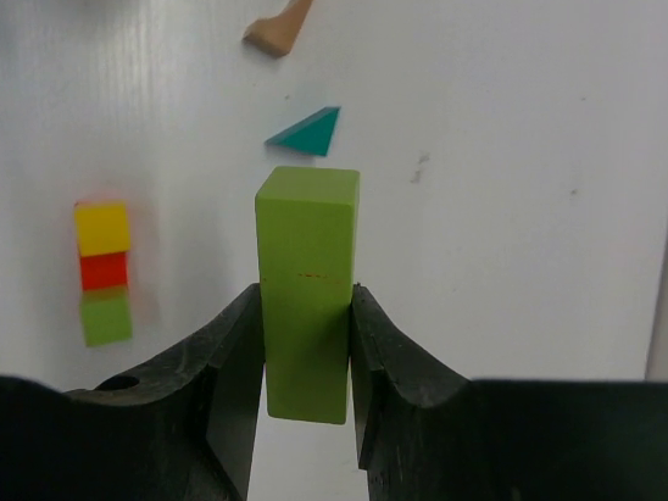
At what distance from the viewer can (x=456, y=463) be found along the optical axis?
0.037 m

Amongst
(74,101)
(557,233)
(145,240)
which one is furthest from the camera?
(557,233)

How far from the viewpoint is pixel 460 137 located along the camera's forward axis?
365mm

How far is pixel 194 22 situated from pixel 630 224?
17.29 inches

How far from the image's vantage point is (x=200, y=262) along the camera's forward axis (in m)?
0.307

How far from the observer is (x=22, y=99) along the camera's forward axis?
0.809 feet

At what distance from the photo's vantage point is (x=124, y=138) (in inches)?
10.69

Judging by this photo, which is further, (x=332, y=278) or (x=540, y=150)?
(x=540, y=150)

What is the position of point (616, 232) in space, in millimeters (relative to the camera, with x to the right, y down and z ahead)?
(275, -18, 466)

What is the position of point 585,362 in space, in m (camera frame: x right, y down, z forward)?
(0.257, 0.114, 0.493)

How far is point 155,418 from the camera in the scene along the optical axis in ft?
0.161

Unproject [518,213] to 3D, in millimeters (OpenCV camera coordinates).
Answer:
(157, -31, 409)

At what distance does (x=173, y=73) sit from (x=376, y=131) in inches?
5.48

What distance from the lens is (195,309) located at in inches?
12.31

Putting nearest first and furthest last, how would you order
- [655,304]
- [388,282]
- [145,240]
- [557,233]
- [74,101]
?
[74,101] < [145,240] < [388,282] < [557,233] < [655,304]

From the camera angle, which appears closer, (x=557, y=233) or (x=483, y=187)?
(x=483, y=187)

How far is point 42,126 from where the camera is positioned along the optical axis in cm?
25.3

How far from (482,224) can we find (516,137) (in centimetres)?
7.6

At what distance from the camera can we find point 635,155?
0.453m

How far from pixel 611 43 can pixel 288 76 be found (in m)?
0.297

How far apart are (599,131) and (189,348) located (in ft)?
1.454

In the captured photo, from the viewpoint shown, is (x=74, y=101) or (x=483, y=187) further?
(x=483, y=187)

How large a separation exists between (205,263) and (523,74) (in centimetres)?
28.5
